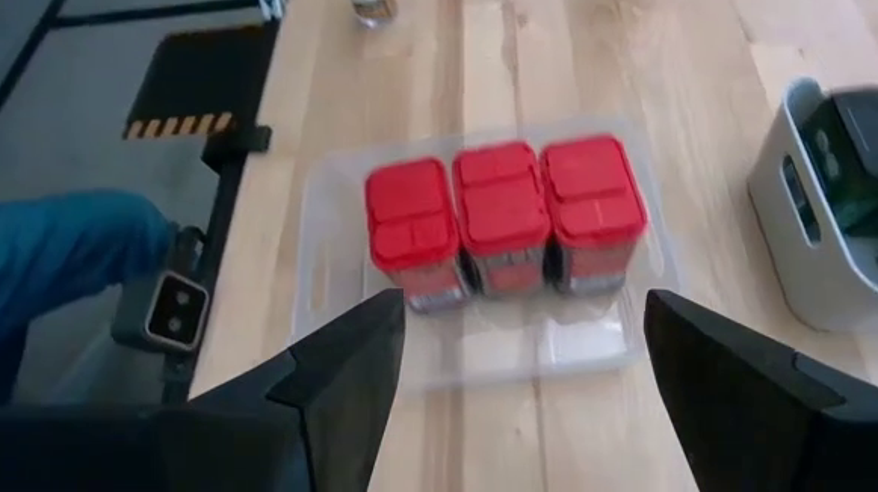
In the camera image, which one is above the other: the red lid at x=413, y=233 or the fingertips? The red lid at x=413, y=233.
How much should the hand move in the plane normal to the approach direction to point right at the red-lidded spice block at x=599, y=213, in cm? 5 centimetres right; 3 centimetres down.
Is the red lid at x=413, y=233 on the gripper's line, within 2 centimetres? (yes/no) No.
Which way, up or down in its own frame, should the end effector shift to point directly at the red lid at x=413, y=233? Down.
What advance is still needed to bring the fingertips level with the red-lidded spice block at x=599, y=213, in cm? 14 centimetres.
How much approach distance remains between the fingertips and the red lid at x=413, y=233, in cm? 14 centimetres.
